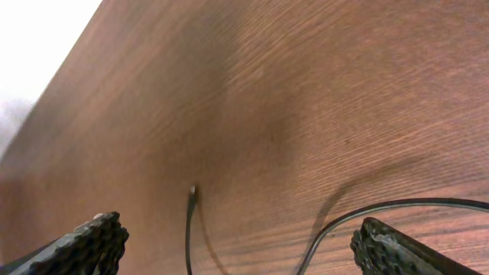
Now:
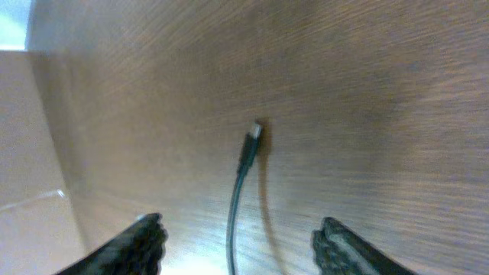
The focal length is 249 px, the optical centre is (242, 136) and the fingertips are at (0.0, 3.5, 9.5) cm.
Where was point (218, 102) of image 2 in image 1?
[167, 181]
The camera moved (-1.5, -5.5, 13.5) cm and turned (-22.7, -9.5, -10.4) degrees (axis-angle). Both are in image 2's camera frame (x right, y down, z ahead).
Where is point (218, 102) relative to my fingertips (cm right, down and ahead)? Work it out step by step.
Same point in image 1: (167, 181)
Lens distortion: small
Without the rotation = (167, 181) rotated by (22.7, 9.5, 10.4) degrees = (212, 71)
Shift in y = 71 - 102 = -31 px
Pixels from centre = 71 - 136 = -65 px
Depth = (focal length * move down - pixels from centre * move ahead) / shift = (249 * (-5.5) - (-65) * 13.5) / (-31) = (-1369.5 - (-877.5)) / (-31) = -492 / (-31) = 15.9 cm
Right of the camera = (x - centre x) * depth / focal length = (218 - 242) * 15.9 / 249 = -1.5 cm
Down from the camera = (y - centre y) * depth / focal length = (102 - 136) * 15.9 / 249 = -2.2 cm
Offset = (right, down, depth) - fingertips = (-1.5, -2.2, 15.9) - (0.0, 3.5, 9.5) = (-1.5, -5.7, 6.4) cm
Between the fingers? no
